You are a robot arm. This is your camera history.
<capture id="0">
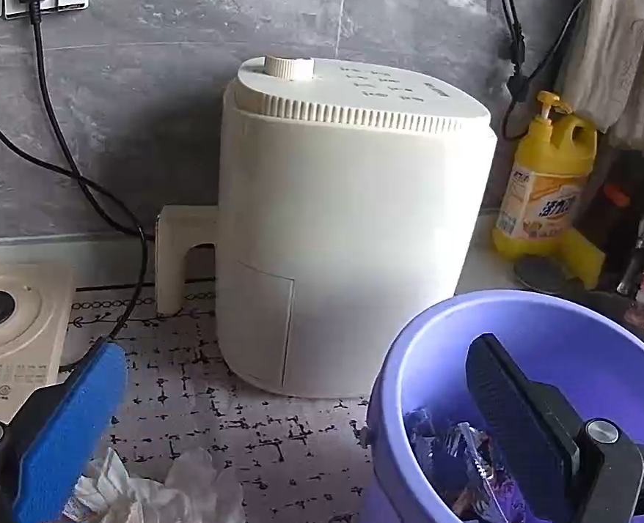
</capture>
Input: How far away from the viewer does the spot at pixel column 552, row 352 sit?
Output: 27.7 cm
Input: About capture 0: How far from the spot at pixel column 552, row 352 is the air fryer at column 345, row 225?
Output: 16.7 cm
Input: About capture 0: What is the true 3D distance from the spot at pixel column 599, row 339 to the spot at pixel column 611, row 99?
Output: 43.7 cm
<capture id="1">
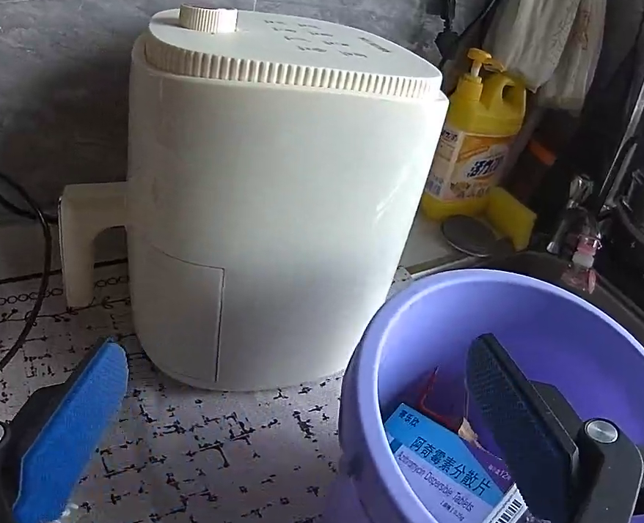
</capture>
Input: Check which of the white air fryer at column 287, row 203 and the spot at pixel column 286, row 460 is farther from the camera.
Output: The spot at pixel column 286, row 460
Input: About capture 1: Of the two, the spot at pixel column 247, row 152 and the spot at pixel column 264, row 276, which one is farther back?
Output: The spot at pixel column 264, row 276
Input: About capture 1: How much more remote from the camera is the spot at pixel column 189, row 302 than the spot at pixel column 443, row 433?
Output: 5.1 cm
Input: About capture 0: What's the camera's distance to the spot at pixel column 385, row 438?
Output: 17.7 cm
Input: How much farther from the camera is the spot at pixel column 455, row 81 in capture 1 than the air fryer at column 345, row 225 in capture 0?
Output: 25.9 cm
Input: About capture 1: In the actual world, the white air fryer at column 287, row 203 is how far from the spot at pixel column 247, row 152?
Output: 3.8 cm
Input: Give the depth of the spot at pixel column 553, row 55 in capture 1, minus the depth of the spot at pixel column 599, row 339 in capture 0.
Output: 26.8 cm
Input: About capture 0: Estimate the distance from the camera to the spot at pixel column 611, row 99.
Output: 51.1 cm
